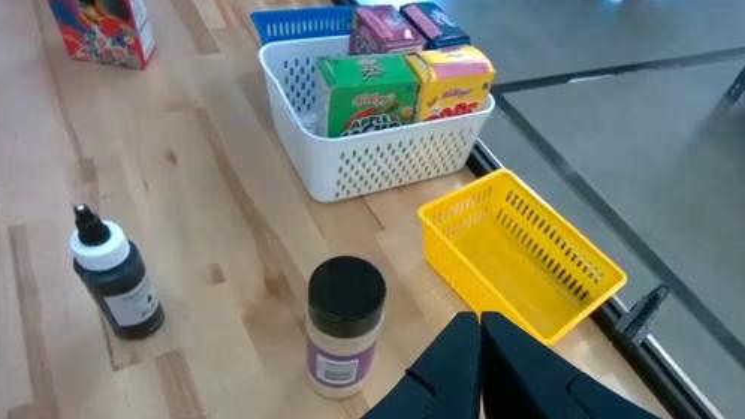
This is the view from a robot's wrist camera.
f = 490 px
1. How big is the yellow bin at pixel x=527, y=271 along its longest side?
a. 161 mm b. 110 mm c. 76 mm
a
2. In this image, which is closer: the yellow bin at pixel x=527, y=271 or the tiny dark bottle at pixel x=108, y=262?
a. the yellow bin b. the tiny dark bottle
b
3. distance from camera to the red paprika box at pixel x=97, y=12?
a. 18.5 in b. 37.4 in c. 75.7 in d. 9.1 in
a
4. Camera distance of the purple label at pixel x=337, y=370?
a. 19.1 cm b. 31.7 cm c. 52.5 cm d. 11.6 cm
b
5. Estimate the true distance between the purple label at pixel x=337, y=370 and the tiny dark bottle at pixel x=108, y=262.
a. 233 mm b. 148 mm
b
